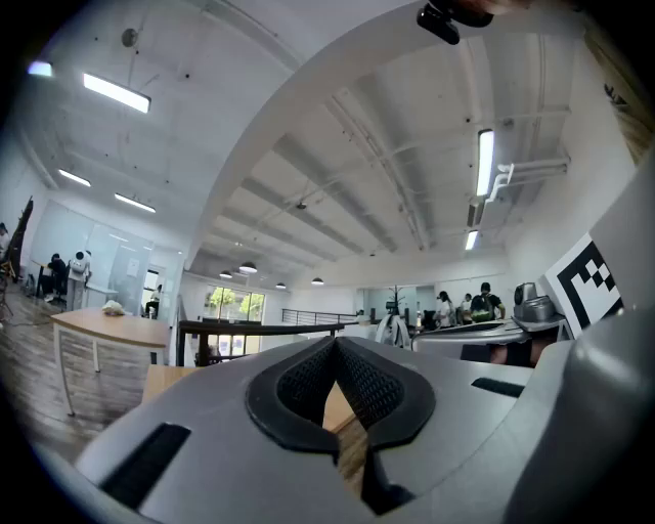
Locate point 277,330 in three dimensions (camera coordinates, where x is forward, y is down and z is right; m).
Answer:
(1.214, 0.584, -0.448)

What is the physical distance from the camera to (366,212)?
3.79 metres

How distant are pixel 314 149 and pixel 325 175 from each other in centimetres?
59.7

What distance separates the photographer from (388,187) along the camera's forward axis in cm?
288.8

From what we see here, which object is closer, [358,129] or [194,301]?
[358,129]

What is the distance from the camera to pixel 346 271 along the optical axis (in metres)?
6.56

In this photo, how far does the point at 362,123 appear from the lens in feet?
5.22

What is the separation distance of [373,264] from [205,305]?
7.26 meters

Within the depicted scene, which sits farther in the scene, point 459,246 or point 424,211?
point 459,246

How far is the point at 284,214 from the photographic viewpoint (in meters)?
4.13

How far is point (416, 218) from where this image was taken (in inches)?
133.60

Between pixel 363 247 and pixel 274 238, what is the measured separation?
3.43 metres

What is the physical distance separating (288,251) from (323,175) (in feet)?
13.44

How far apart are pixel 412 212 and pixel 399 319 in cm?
272.5

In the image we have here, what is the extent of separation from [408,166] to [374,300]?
5198mm

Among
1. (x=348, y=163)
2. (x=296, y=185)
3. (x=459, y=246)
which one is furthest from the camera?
(x=459, y=246)

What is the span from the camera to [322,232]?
15.776 ft

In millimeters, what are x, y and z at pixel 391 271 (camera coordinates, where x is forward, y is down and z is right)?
(5675, 392, 2321)

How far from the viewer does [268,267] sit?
22.485 feet

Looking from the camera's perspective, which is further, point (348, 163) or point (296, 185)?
point (296, 185)

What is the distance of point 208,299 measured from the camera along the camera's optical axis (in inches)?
216.71

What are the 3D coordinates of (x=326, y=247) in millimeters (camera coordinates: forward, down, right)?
(6219, -581, -148)

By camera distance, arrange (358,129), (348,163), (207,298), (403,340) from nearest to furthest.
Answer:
(403,340) → (358,129) → (348,163) → (207,298)
